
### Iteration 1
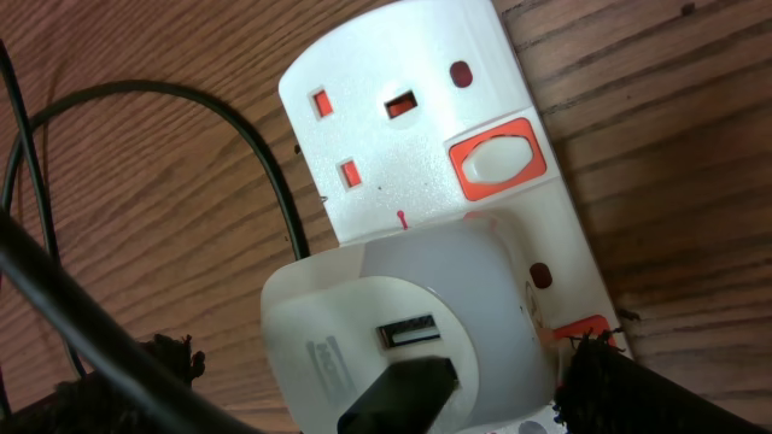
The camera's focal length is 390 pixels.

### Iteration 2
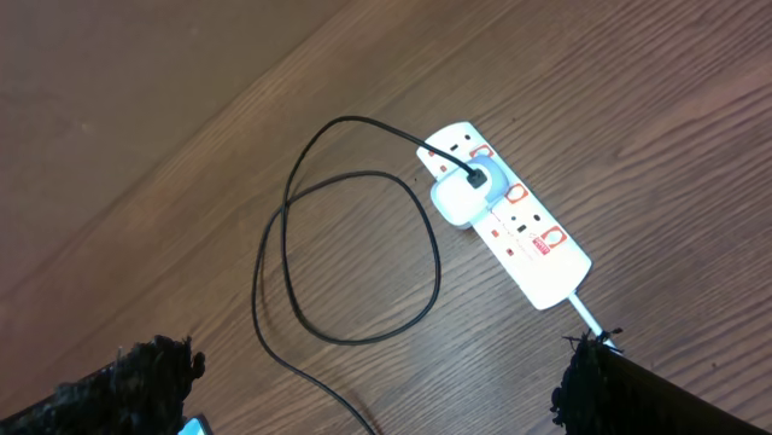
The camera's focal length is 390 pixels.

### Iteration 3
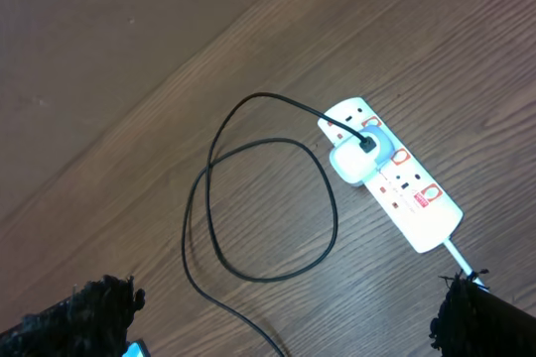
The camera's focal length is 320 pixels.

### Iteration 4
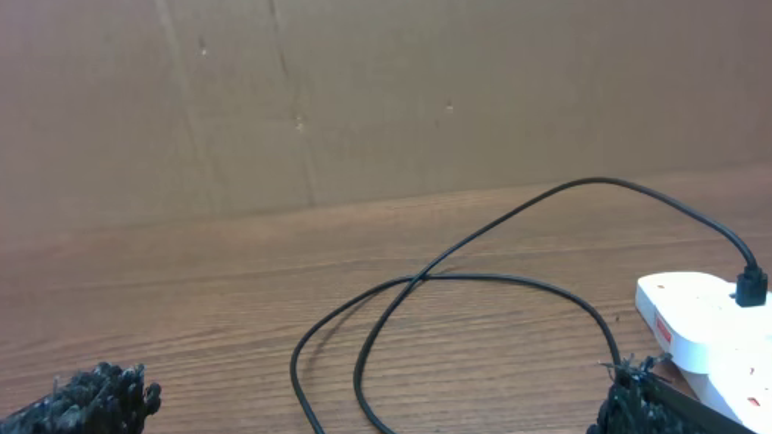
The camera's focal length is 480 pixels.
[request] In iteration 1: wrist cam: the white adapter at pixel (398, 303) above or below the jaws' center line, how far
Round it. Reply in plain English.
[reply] You need 1 inch up.
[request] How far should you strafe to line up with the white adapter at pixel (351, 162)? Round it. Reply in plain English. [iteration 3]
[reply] Around 3 inches right.
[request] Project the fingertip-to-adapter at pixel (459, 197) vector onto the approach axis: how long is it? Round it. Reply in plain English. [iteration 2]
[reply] About 11 inches, forward only.
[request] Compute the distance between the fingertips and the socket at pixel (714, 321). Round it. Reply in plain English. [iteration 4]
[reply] 11 inches away.
